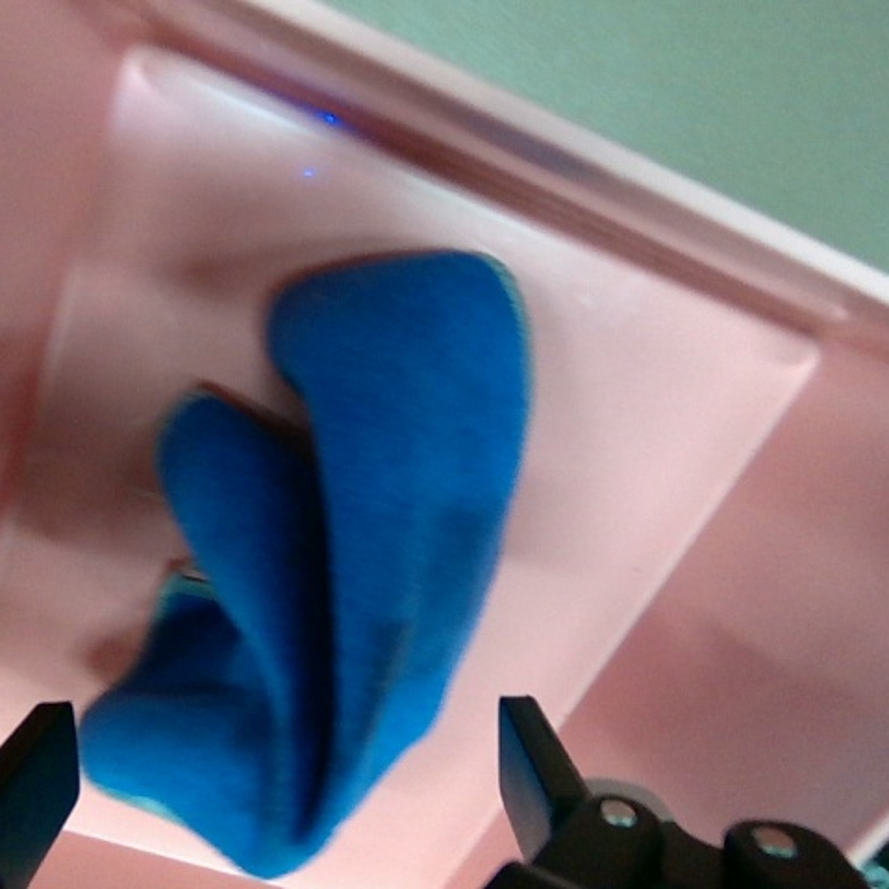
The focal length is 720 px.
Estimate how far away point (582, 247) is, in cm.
20.3
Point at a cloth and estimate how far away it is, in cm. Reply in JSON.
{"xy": [371, 519], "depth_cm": 16.8}
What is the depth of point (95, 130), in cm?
18.2
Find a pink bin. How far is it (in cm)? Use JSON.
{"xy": [667, 463], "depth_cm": 23.2}
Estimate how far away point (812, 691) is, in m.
0.185
